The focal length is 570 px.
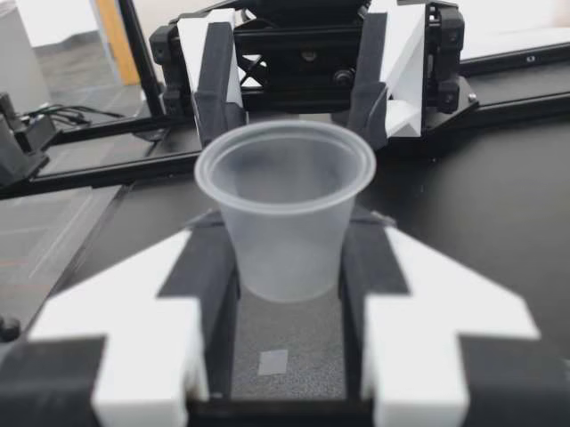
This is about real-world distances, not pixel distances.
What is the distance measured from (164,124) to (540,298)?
62.9 centimetres

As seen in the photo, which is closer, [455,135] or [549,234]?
[549,234]

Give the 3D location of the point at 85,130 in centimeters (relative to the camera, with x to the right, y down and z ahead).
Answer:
(-30.8, -14.3, 88.4)

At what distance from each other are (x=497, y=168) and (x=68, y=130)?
65.3 centimetres

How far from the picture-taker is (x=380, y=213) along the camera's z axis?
19.96 inches

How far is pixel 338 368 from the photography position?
35.1 cm

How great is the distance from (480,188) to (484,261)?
117 millimetres

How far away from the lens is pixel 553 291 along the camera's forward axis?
0.375m

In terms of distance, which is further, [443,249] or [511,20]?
[511,20]

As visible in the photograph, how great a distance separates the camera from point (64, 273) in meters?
0.533

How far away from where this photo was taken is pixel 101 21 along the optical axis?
12.340ft

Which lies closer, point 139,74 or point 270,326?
point 270,326

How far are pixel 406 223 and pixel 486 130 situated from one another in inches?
8.02

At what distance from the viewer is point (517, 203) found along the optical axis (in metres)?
0.478

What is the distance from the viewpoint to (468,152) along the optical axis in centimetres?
58.1

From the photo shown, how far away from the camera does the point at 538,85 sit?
683 millimetres

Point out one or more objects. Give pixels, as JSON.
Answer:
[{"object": "cup", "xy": [285, 214]}]

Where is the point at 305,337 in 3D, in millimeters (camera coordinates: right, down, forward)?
(15, 78, 383)
